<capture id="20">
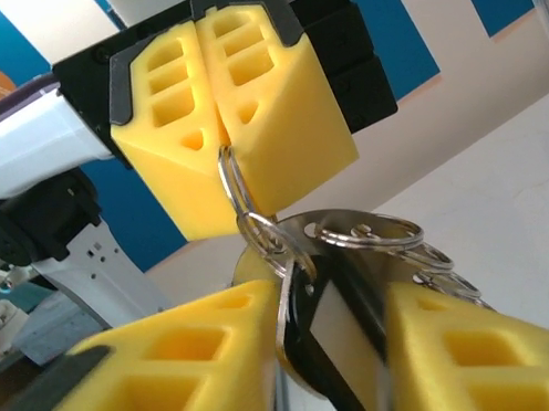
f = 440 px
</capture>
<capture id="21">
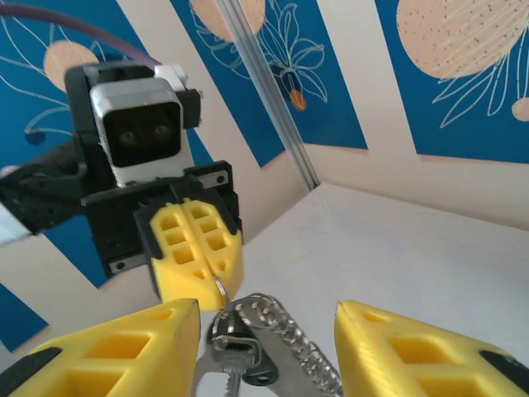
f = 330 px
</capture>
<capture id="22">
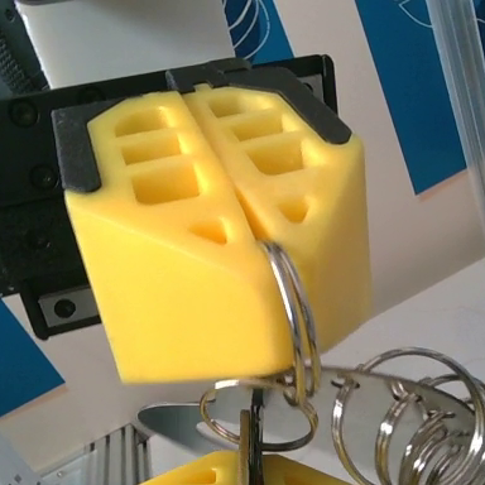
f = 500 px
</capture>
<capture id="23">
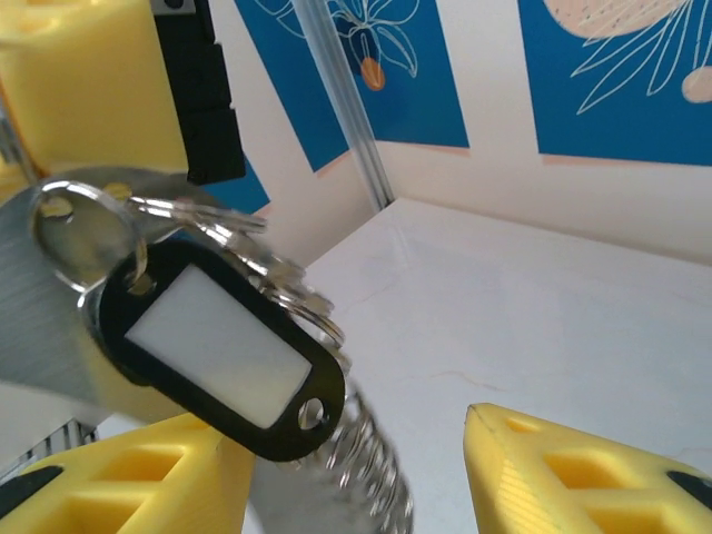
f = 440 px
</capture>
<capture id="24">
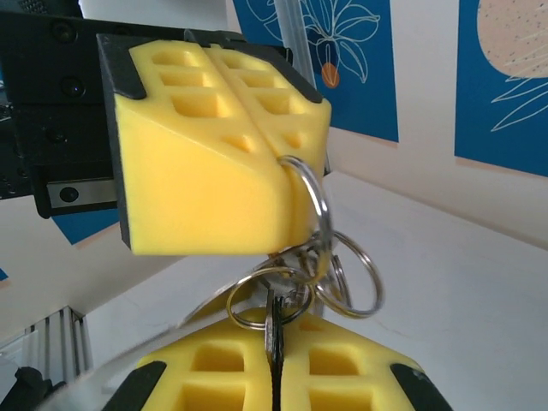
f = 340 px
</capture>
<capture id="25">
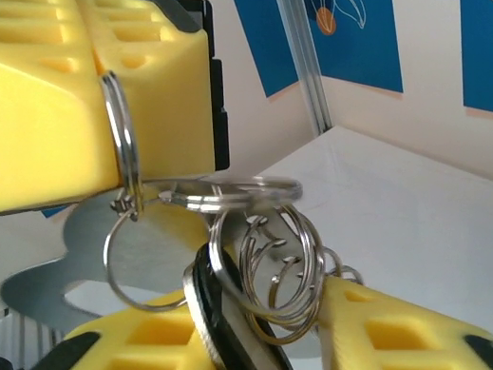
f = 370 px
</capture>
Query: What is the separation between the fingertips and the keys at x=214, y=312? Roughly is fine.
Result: From the fingertips, the distance to the keys at x=214, y=312 comes to 3 cm.
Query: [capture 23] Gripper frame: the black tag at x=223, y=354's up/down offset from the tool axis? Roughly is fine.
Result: The gripper's vertical error to the black tag at x=223, y=354, expressed in its own frame, is 3 cm up.
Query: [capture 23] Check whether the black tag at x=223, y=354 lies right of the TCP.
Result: No
